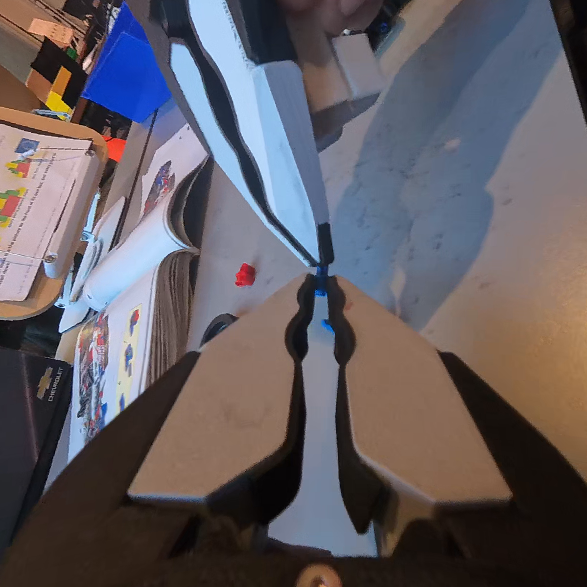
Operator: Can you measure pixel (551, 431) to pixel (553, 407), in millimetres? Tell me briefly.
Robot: 7 millimetres or so.
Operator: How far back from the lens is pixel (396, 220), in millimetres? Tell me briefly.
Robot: 198 millimetres, roughly.
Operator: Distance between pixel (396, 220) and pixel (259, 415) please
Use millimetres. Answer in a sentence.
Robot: It's about 147 millimetres.
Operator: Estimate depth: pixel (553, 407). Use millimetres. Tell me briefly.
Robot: Roughly 116 millimetres.
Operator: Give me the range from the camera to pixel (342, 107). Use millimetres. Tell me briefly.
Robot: Maybe 142 millimetres.
